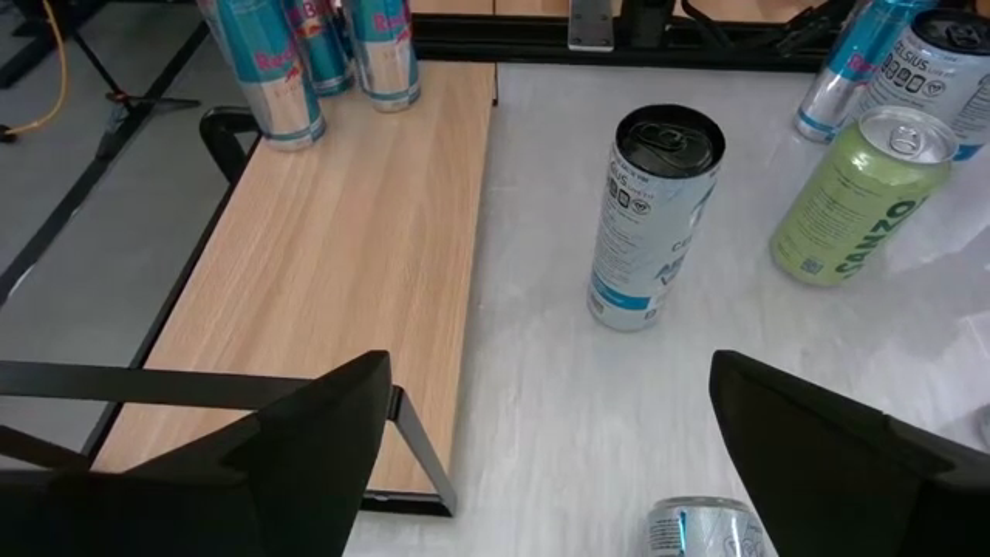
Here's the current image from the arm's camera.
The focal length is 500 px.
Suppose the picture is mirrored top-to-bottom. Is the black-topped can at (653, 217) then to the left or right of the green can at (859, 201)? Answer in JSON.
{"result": "left"}
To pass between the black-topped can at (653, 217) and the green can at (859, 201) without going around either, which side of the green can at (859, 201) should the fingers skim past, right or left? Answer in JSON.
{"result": "left"}
